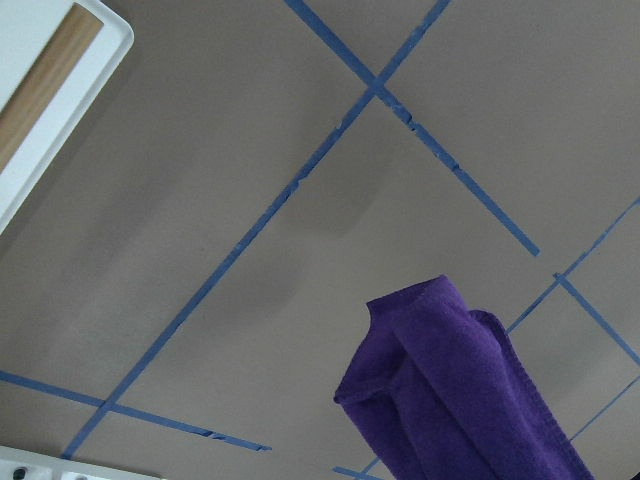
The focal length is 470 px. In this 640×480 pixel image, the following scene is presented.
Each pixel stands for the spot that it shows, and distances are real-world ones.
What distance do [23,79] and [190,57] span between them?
0.134 metres

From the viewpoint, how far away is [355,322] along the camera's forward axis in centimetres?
52.6

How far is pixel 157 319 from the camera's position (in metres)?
0.432

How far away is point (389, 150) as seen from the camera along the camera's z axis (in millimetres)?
431

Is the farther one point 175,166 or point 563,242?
point 563,242

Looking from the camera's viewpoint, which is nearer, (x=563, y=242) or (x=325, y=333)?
(x=325, y=333)

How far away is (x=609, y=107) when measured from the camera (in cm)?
50.1

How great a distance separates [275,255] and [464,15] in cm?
26.7

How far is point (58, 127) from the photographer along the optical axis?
0.325 meters

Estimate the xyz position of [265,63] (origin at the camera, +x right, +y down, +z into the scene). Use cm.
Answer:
(-4.2, -13.7, 35.5)

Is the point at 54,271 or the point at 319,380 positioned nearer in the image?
the point at 54,271

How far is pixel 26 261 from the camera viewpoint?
0.365 metres

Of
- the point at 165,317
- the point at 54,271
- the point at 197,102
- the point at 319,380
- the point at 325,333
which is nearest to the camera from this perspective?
the point at 197,102

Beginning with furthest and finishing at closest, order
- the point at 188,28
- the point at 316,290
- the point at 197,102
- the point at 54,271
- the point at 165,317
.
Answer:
1. the point at 316,290
2. the point at 165,317
3. the point at 54,271
4. the point at 197,102
5. the point at 188,28

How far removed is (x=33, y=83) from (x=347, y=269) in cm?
32.6

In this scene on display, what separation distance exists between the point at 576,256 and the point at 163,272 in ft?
1.681

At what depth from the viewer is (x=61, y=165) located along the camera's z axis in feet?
1.115

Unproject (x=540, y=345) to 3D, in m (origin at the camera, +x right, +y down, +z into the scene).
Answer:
(0.321, 0.150, 0.679)

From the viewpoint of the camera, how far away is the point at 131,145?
1.150 ft

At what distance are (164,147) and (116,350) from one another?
20.1 cm

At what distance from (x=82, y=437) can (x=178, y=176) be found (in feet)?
0.970

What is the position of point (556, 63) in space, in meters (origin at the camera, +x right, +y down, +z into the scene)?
(0.229, -0.174, 0.450)

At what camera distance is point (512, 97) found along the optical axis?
1.479ft
